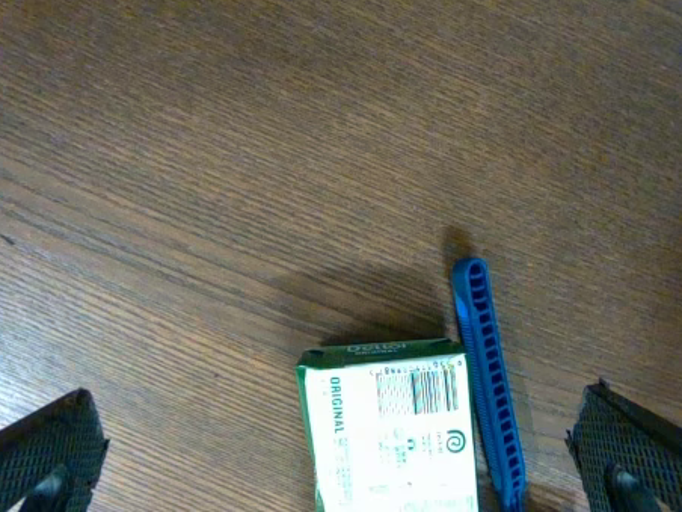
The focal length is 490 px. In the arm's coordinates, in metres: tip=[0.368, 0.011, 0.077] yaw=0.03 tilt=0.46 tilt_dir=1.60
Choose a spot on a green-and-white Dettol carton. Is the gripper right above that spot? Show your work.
Green-and-white Dettol carton: at (387, 405)
Spot straight below the gripper: (340, 332)
Offset right in the image ≈ 0.015 m
Offset up in the image ≈ -0.017 m
Image right, in the arm's axes = (cos(yaw), sin(yaw)) = (cos(0.03), sin(0.03)) = (1.000, 0.030)
Image up, in the arm's axes = (-sin(yaw), cos(yaw)) = (-0.030, 1.000)
Move = offset right × image right + offset up × image up = 0.015 × (1.000, 0.030) + (-0.017) × (-0.030, 1.000) = (0.016, -0.017) m
Goal = tip + move = (0.368, 0.011) + (0.016, -0.017) = (0.384, -0.006) m
Length of the move = √(0.016² + (-0.017)²) = 0.023 m
Lined up (within 0.02 m)? 0.023 ≥ 0.02, so no
